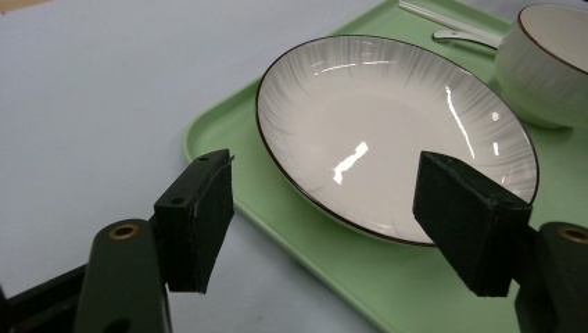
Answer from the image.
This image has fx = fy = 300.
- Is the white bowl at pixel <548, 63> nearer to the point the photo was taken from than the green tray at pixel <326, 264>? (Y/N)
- N
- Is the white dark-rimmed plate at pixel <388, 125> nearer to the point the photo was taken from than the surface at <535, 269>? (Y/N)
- N
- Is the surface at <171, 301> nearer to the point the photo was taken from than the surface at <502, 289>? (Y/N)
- N
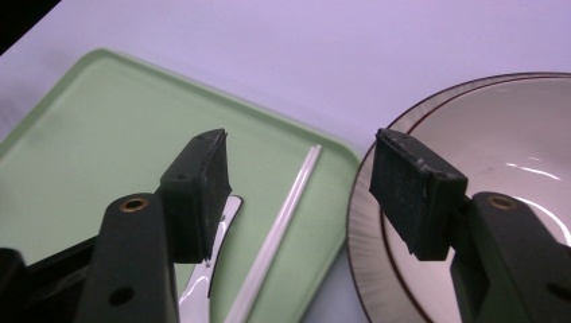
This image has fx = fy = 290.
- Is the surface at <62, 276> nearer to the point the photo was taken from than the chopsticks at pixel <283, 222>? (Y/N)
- Y
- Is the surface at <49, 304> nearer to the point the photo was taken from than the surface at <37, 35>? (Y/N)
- Y
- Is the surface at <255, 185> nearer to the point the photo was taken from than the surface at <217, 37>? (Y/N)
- Y
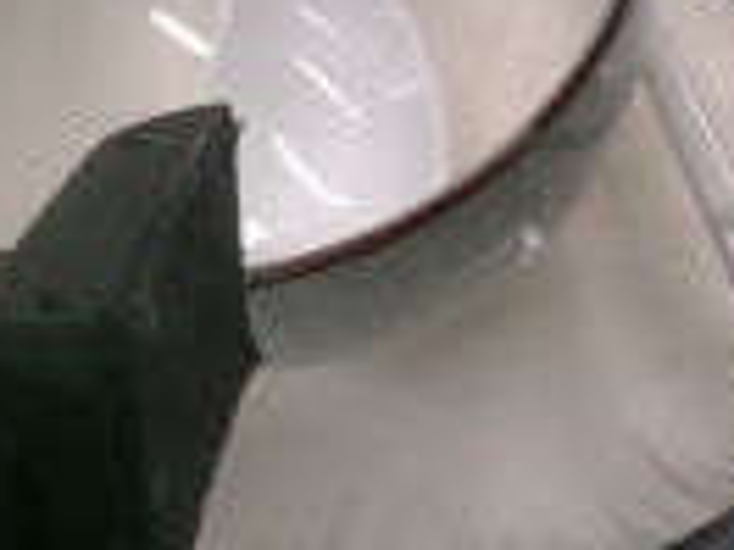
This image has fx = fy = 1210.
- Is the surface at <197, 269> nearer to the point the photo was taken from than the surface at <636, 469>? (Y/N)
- Y
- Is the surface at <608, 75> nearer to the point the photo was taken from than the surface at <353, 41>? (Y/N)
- Y
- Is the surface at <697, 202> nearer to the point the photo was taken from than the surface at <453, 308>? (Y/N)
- N
